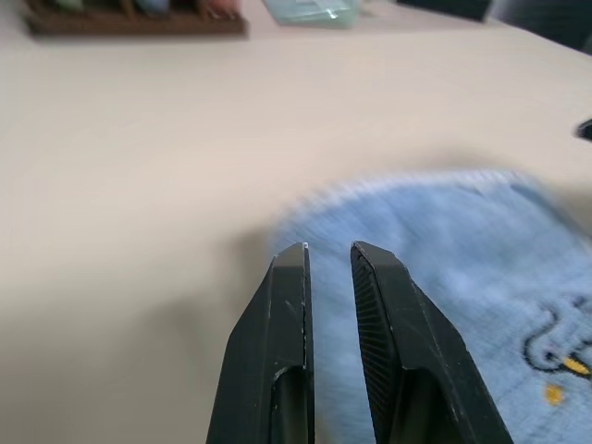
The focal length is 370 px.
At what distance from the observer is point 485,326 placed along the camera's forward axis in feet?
0.53

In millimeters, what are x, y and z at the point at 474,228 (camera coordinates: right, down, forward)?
(93, 2, 191)

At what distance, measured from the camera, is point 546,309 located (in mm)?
174

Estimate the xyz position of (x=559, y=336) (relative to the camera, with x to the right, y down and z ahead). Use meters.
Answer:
(0.121, 0.051, 0.166)

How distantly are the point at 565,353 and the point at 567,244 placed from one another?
0.07 meters

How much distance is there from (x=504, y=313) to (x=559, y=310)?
0.03 metres

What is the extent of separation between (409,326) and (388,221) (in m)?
0.12

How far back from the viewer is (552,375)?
15.3cm

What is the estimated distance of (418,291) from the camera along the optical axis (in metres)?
0.07

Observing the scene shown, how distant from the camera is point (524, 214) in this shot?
212mm

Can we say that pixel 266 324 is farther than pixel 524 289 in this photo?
No

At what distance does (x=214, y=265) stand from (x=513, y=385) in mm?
135

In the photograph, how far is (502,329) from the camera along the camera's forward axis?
161 mm

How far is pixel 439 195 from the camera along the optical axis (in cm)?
19.8

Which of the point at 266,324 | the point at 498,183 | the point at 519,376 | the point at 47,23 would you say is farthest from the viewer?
the point at 47,23

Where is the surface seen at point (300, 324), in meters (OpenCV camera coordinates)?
(0.001, 0.018, 0.065)

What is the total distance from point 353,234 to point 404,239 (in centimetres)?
3.1

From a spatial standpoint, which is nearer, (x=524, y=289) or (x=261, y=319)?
(x=261, y=319)

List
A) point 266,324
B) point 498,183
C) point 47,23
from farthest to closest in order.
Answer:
point 47,23, point 498,183, point 266,324

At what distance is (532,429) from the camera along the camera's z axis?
0.448ft

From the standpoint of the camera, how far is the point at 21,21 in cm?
36.1

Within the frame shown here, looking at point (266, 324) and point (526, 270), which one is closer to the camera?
point (266, 324)
